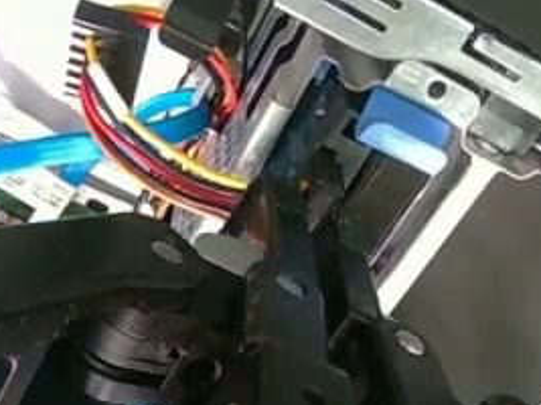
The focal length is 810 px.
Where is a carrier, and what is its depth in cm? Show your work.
Position in the image: (410, 126)
Edge pixels: (360, 108), (444, 149)
Size in pixels = sqrt((444 - 360)^2 + (149 - 108)^2) = 93 px
Real size: about 1.7 cm
Distance from the camera = focal length * real size / size in pixels = 810 * 1.7 / 93 = 14.8 cm
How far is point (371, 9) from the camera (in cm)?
12.3
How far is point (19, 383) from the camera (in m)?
0.10
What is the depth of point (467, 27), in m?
0.12
